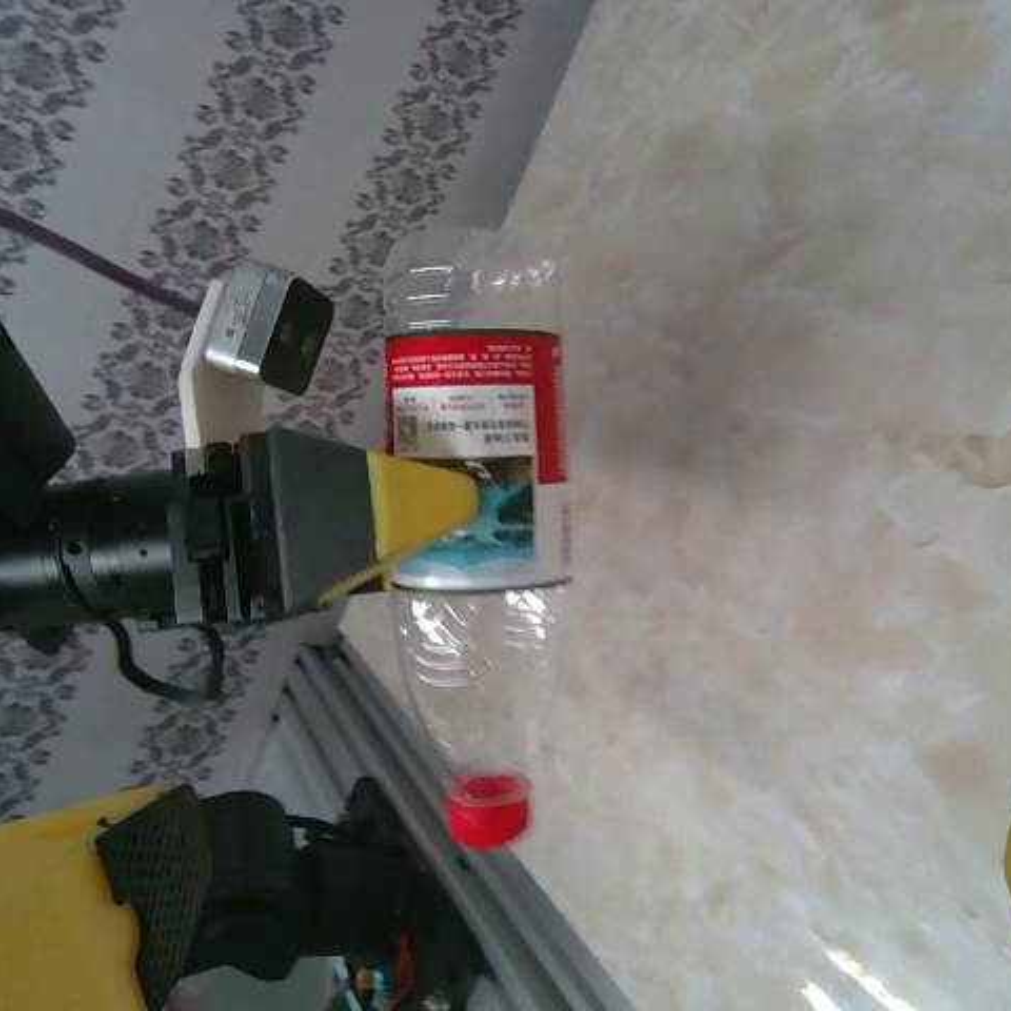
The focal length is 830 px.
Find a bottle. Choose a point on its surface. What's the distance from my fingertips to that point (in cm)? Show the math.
Where the fingertips would meet: at (608, 827), depth ~ 9.3 cm
Bottle: at (468, 304), depth ~ 28.0 cm
Forward = object depth - fingertip depth = 28.0 - 9.3 = 18.7 cm
Right of the fingertips ~ -4.6 cm
Down from the fingertips ~ -10.6 cm
Straight-line distance = sqrt(forward**2 + right**2 + down**2) = sqrt(18.7**2 + (-4.6)**2 + (-10.6)**2) = 22.0 cm
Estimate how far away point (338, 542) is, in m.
0.261
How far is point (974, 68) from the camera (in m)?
0.372
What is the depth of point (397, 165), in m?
0.713
